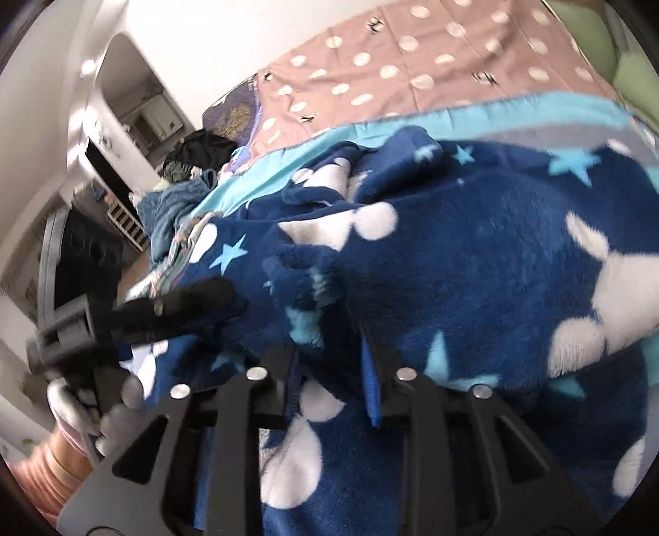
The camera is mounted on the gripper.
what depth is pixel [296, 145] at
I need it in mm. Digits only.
696
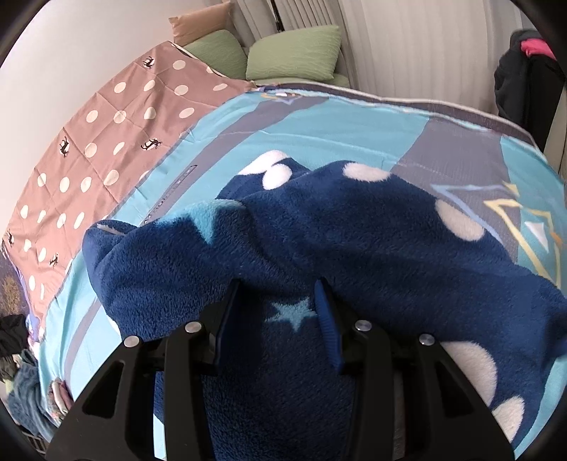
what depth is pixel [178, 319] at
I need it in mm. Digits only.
97
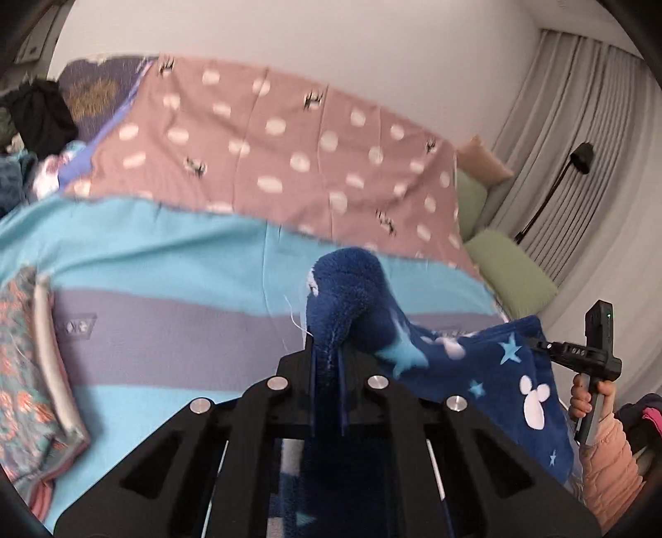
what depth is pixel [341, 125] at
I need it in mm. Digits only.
860
